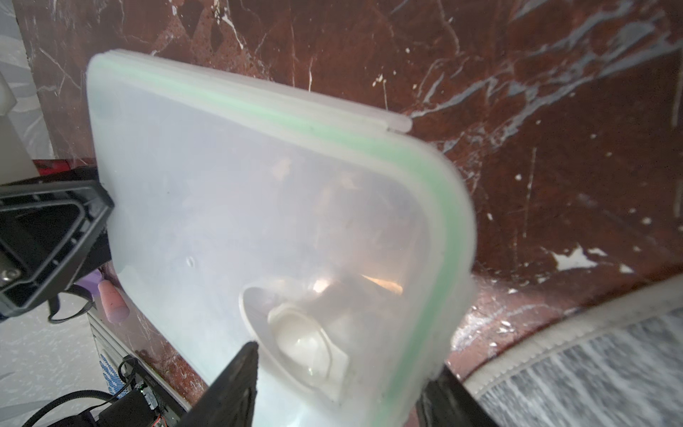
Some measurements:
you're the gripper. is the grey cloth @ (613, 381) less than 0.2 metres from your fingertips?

Yes.

